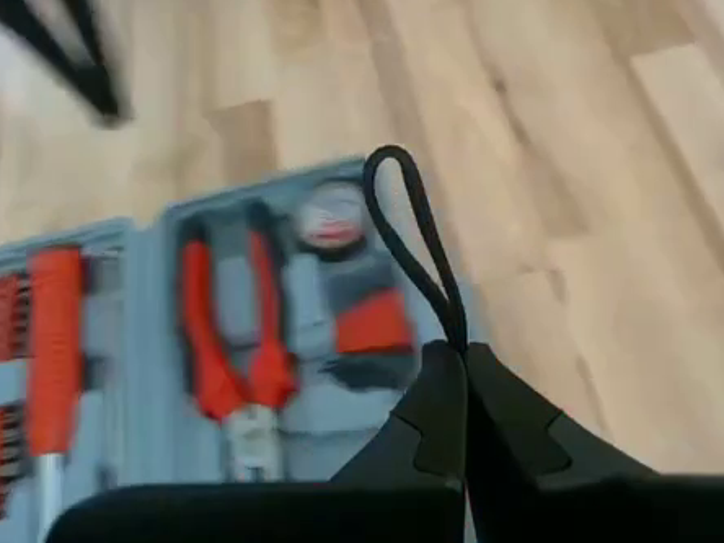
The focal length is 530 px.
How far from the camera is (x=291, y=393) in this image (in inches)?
9.32

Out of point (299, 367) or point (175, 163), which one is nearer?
point (299, 367)

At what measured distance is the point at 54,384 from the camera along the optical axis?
9.99 inches

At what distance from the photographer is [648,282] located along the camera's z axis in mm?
247

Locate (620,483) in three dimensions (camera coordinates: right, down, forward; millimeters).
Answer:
(21, 17, 41)

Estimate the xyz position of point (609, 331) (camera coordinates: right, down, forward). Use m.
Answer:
(0.117, 0.028, 0.240)

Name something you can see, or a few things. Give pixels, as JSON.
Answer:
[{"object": "black cord", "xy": [410, 238]}]

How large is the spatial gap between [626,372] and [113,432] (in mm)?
226

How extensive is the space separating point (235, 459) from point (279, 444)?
18 mm

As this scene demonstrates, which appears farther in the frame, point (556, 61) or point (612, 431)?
point (556, 61)

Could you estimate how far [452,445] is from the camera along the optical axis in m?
0.07

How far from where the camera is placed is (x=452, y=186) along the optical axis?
291mm

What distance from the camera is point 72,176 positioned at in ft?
1.11

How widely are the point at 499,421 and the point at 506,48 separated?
1.022ft

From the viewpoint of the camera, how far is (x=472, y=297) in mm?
260

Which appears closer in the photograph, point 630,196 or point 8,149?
point 630,196

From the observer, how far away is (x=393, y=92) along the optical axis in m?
0.33

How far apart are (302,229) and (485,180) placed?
103 mm
